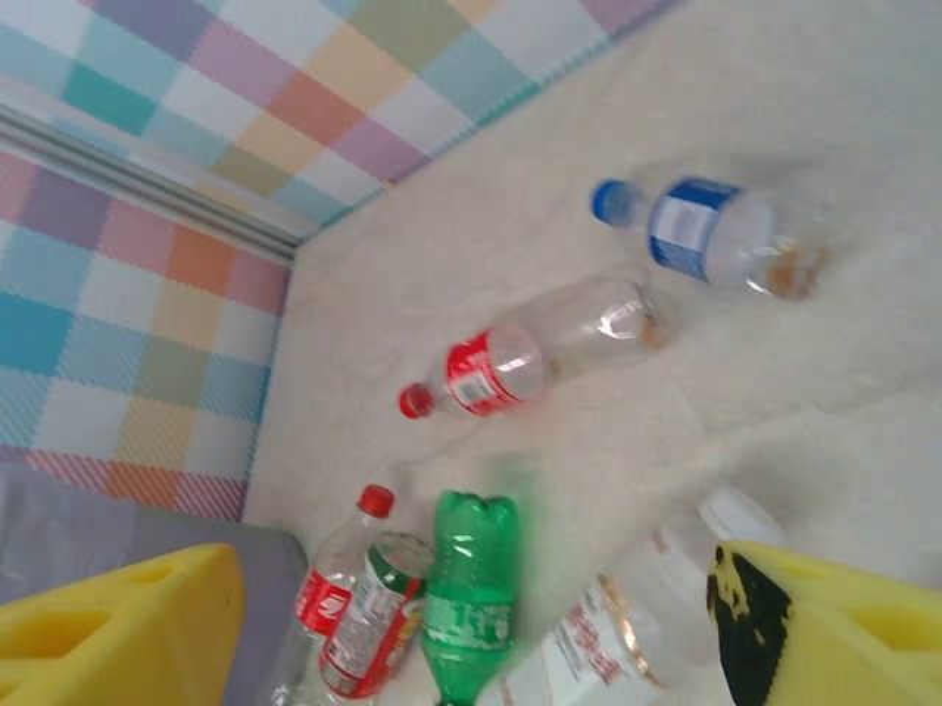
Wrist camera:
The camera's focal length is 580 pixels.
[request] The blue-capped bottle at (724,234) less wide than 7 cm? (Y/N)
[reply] Y
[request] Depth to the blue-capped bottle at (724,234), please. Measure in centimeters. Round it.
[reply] about 31 cm
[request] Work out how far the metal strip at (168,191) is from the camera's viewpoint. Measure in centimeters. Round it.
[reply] about 82 cm
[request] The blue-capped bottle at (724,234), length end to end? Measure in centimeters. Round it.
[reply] about 15 cm
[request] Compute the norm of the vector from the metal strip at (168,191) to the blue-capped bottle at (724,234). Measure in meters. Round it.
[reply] about 0.77 m
